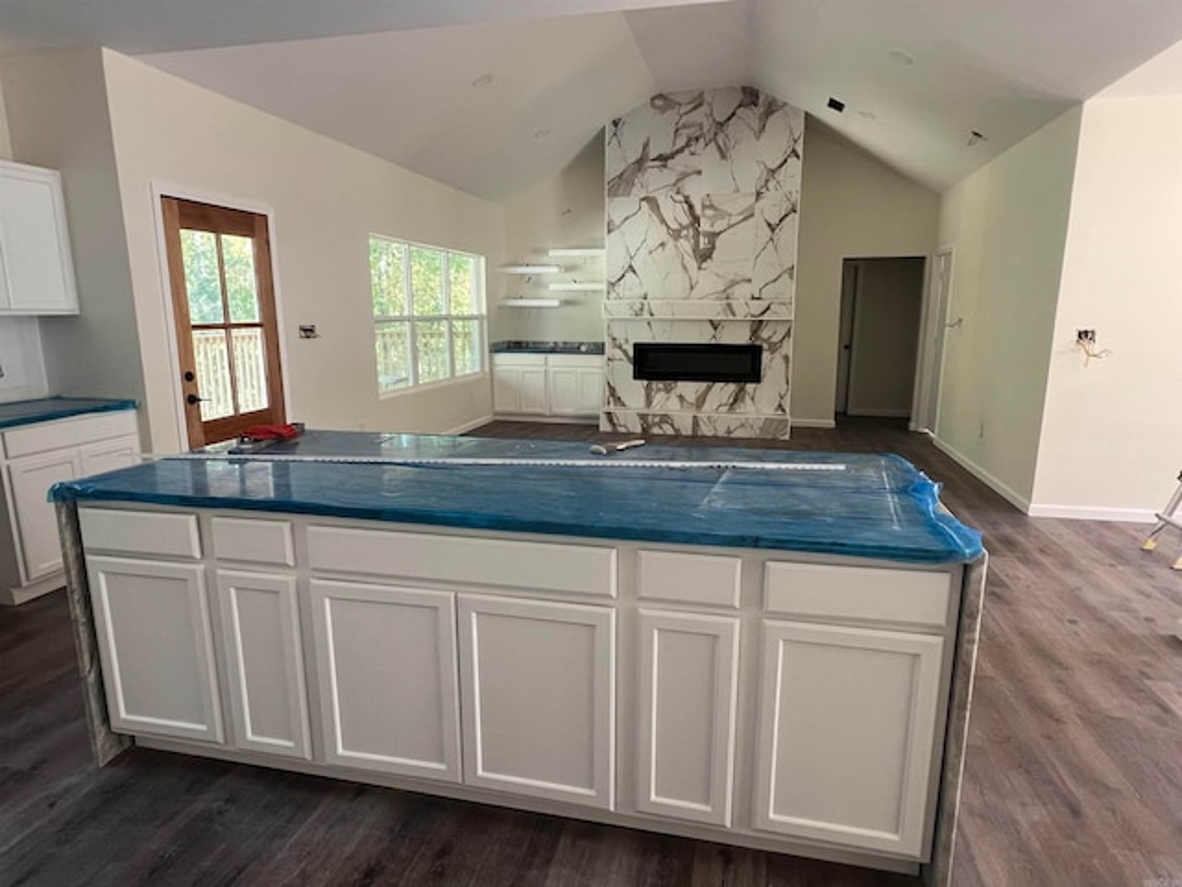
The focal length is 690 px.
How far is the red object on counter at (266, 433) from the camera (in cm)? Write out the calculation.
Endpoints: (241, 434), (299, 434)
Real span ≈ 21.5 cm
Span in pixels = 299 - 241 = 58 px
Distance from the camera = focal length · real span / span in pixels = 690 · 21.5 / 58 = 255.8 cm
